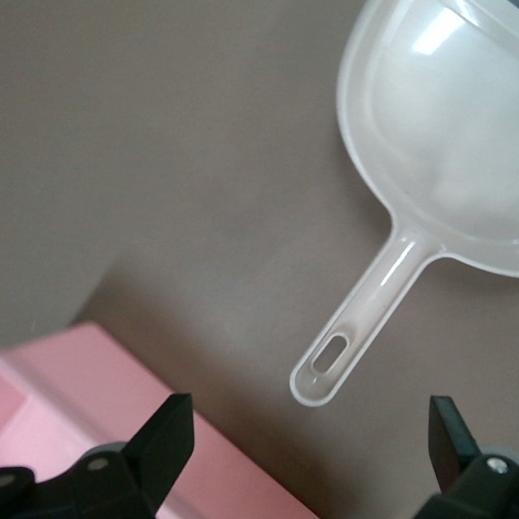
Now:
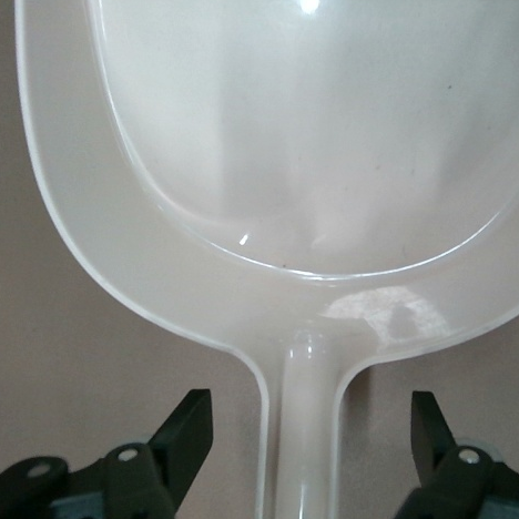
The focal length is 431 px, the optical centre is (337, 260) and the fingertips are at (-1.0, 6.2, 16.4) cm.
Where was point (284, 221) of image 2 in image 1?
[425, 168]
